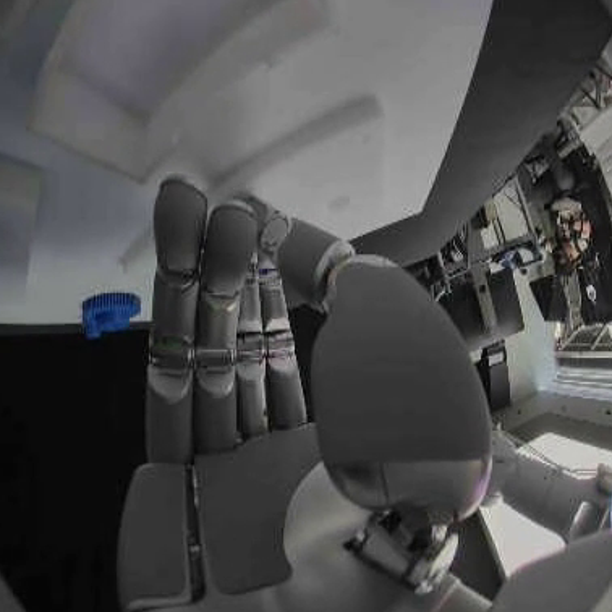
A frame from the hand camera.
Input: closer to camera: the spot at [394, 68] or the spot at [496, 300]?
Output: the spot at [394, 68]
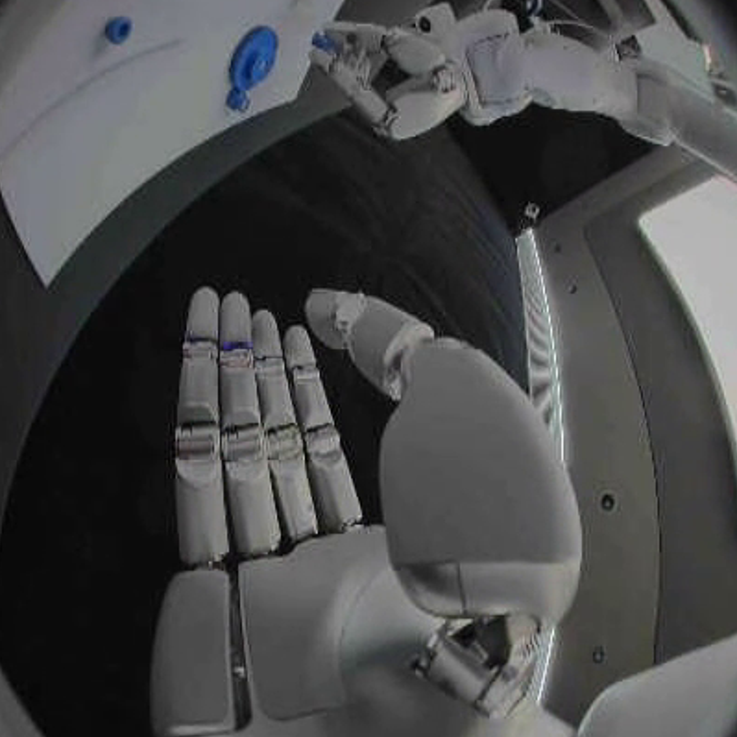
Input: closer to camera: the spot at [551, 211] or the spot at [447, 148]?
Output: the spot at [447, 148]
